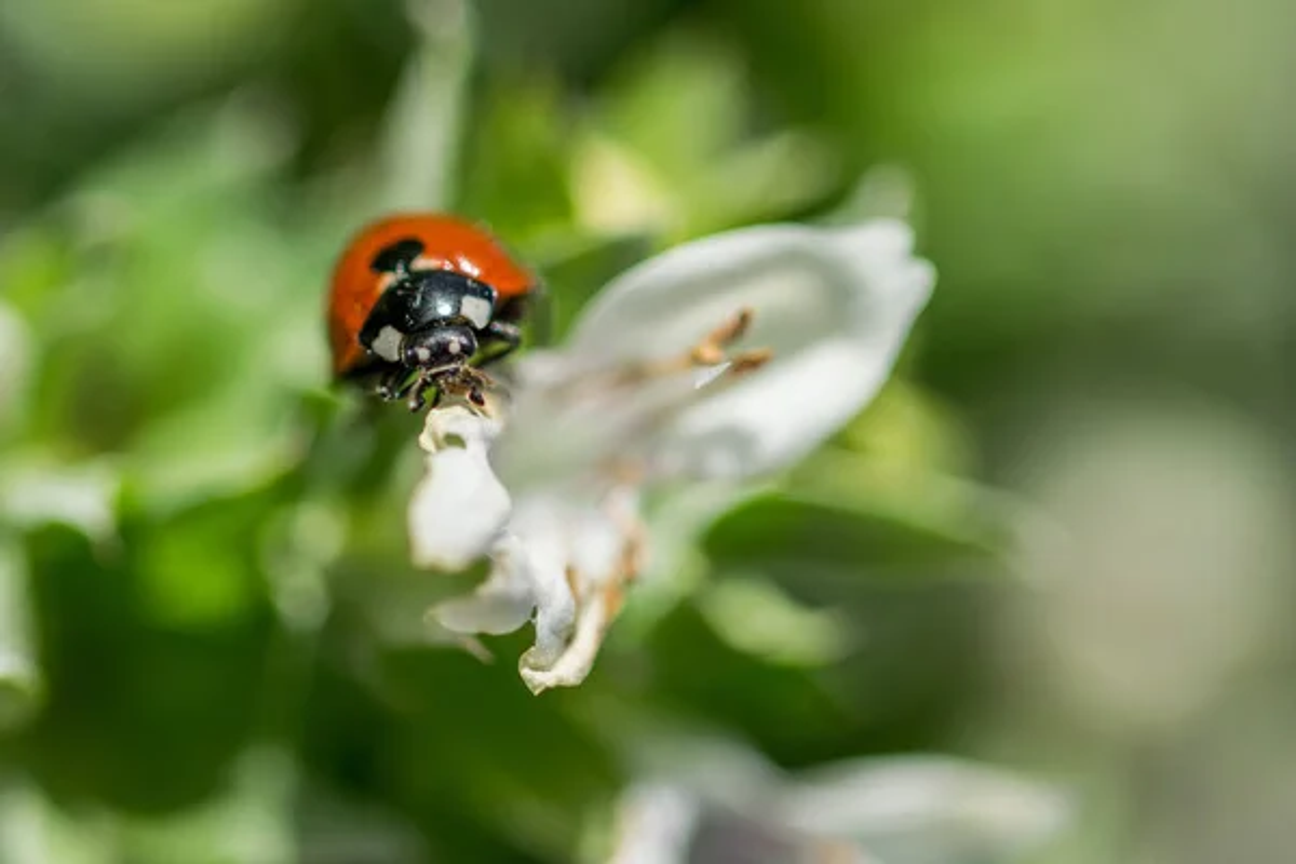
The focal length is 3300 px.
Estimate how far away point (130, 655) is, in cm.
9.3
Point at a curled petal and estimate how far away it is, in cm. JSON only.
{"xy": [793, 320], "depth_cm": 8.7}
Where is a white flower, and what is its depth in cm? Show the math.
Location: (655, 420)
Edge pixels: (435, 610), (906, 225)
Size in the image = √((906 − 435)² + (610 − 225)²) = 608 px
Physical size ≈ 1.6 cm
Distance = focal length × physical size ÷ size in the image = 3300 × 1.6 ÷ 608 = 8.7 cm
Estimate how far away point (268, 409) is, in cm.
9.6
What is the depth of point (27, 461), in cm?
9.5
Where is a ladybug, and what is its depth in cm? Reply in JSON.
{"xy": [424, 305], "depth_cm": 8.4}
